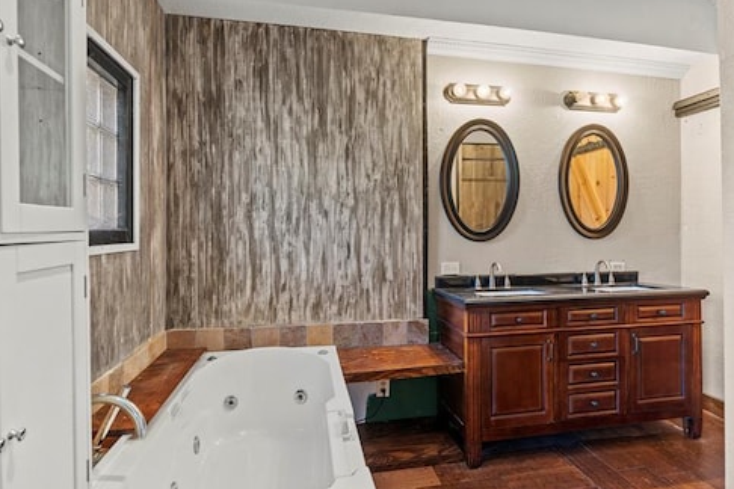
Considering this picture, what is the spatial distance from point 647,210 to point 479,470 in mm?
2397

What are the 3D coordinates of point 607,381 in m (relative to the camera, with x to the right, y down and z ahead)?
(1.49, 0.84, 2.81)

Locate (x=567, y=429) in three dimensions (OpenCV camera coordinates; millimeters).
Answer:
(1205, 1108, 2760)

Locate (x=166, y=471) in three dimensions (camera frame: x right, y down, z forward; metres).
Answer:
(-0.75, 0.86, 1.87)

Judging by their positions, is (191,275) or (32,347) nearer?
(32,347)

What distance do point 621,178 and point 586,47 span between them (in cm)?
105

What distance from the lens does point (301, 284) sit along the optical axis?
3055mm

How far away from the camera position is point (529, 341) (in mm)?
2727

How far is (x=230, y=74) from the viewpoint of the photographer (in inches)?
115

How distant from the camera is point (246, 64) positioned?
2944 mm

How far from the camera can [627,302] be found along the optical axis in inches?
111

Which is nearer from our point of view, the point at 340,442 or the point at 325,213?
the point at 340,442

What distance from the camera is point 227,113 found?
2.94 m

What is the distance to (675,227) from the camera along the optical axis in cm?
358

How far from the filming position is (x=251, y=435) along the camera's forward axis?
2634 mm

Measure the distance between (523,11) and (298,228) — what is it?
1983mm

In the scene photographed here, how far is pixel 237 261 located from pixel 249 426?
966mm

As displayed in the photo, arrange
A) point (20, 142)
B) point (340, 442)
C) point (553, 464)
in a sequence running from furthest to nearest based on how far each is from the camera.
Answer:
point (553, 464), point (340, 442), point (20, 142)

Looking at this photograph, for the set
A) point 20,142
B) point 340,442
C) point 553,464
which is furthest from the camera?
point 553,464

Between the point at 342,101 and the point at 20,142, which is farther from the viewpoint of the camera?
the point at 342,101

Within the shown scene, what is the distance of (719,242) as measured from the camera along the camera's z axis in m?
3.22

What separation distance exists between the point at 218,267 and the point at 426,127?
1644 millimetres

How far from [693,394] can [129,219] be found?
345 centimetres
